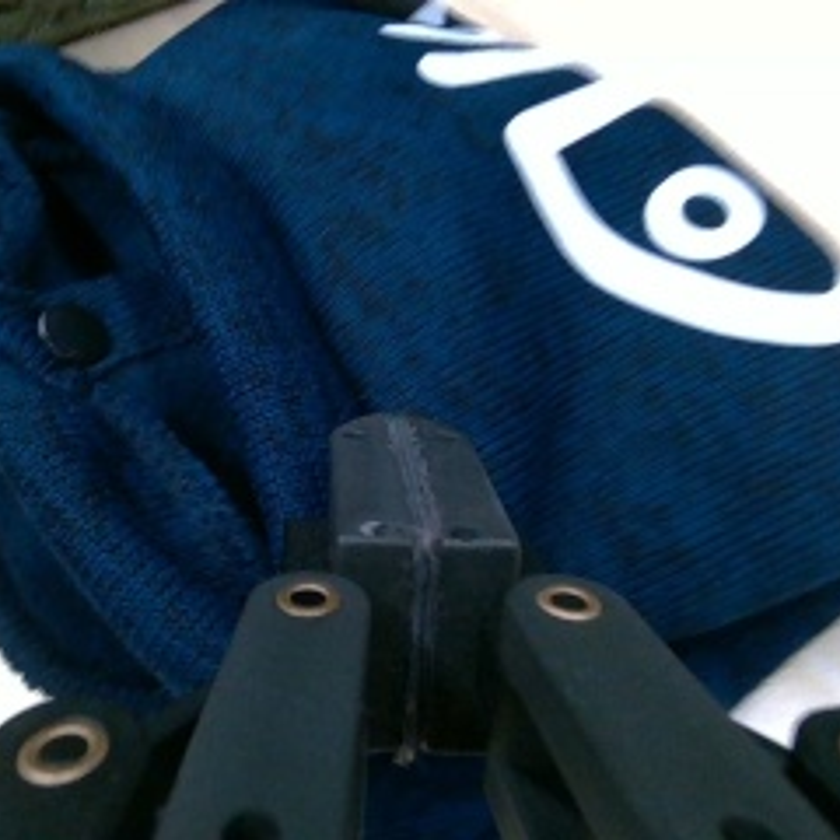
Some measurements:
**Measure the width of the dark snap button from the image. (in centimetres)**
1.1

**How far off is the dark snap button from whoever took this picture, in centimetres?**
11.5

